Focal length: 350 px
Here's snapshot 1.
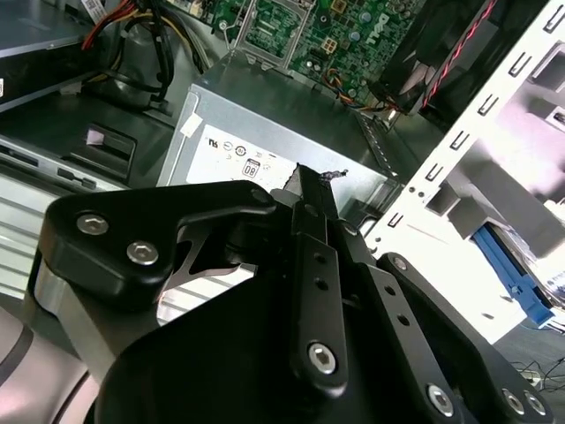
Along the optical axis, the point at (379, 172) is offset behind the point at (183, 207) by 13cm.
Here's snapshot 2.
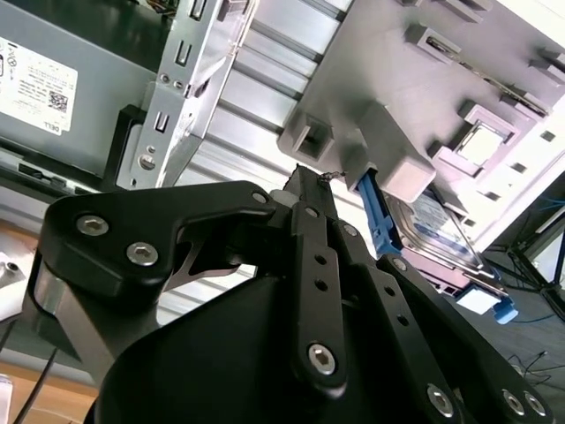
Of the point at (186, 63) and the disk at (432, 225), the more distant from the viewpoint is the disk at (432, 225).
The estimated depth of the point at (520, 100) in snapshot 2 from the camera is 31cm.
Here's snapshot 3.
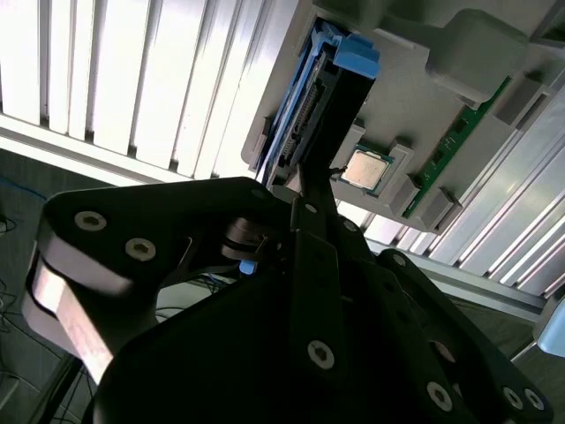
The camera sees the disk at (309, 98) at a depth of 14cm.
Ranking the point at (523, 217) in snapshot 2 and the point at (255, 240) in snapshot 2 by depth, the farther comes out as the point at (523, 217) in snapshot 2.
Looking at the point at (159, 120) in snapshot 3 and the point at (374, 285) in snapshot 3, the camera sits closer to the point at (374, 285) in snapshot 3.
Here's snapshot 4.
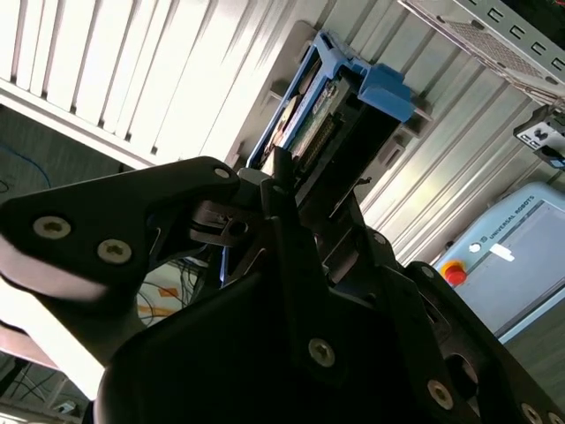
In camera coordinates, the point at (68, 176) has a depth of 149cm.
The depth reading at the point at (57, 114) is 48cm.
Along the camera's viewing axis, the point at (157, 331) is 6cm out.
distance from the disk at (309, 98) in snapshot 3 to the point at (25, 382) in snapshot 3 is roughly 269cm
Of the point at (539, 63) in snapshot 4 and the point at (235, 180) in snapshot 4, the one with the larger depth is the point at (539, 63) in snapshot 4.
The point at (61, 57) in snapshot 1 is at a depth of 26cm.
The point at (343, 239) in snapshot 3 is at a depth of 12cm.
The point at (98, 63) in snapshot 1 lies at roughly 32cm from the camera.
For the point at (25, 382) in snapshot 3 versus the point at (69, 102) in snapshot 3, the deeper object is the point at (25, 382) in snapshot 3.
